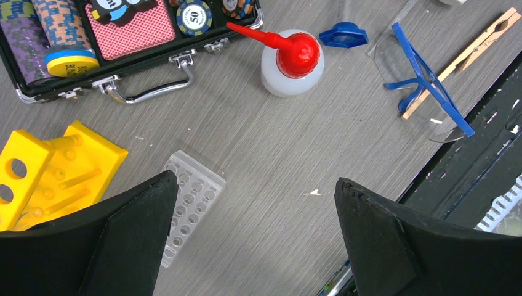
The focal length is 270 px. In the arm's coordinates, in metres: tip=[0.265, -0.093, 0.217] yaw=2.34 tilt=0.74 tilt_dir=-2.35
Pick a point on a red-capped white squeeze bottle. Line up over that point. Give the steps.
Red-capped white squeeze bottle: pixel (289, 61)
Going straight down, the gripper lands at: (260, 142)
Gap right in the image ≈ 0.024 m
Gap up in the image ≈ 0.075 m
Image right, in the arm's axes = (cos(yaw), sin(yaw)) = (cos(2.34), sin(2.34)) = (-0.696, 0.718)
Image up, in the arm's axes = (-sin(yaw), cos(yaw)) = (-0.718, -0.696)
Move = gap right × image right + gap up × image up = 0.024 × (-0.696, 0.718) + 0.075 × (-0.718, -0.696) = (-0.071, -0.035) m
Goal = tip + move = (0.265, -0.093) + (-0.071, -0.035) = (0.194, -0.128) m
Distance to move = √((-0.071)² + (-0.035)²) = 0.079 m
Lined up before moving (within 0.02 m)? 0.079 ≥ 0.02, so no
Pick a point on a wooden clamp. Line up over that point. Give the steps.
Wooden clamp: pixel (468, 52)
Going straight down, the gripper lands at: (260, 142)
Gap right in the image ≈ 0.257 m
Gap up in the image ≈ 0.113 m
Image right, in the arm's axes = (cos(yaw), sin(yaw)) = (cos(2.34), sin(2.34)) = (-0.696, 0.718)
Image up, in the arm's axes = (-sin(yaw), cos(yaw)) = (-0.718, -0.696)
Move = gap right × image right + gap up × image up = 0.257 × (-0.696, 0.718) + 0.113 × (-0.718, -0.696) = (-0.260, 0.106) m
Goal = tip + move = (0.265, -0.093) + (-0.260, 0.106) = (0.005, 0.013) m
Distance to move = √((-0.260)² + 0.106²) = 0.281 m
Lined up before moving (within 0.02 m)? 0.281 ≥ 0.02, so no
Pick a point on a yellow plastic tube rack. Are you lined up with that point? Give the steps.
Yellow plastic tube rack: pixel (56, 173)
Going straight down, the gripper lands at: (260, 142)
Gap right in the image ≈ -0.267 m
Gap up in the image ≈ -0.040 m
Image right, in the arm's axes = (cos(yaw), sin(yaw)) = (cos(2.34), sin(2.34)) = (-0.696, 0.718)
Image up, in the arm's axes = (-sin(yaw), cos(yaw)) = (-0.718, -0.696)
Move = gap right × image right + gap up × image up = -0.267 × (-0.696, 0.718) + (-0.040) × (-0.718, -0.696) = (0.215, -0.164) m
Goal = tip + move = (0.265, -0.093) + (0.215, -0.164) = (0.480, -0.257) m
Distance to move = √(0.215² + (-0.164)²) = 0.270 m
Lined up (within 0.02 m)? 0.270 ≥ 0.02, so no
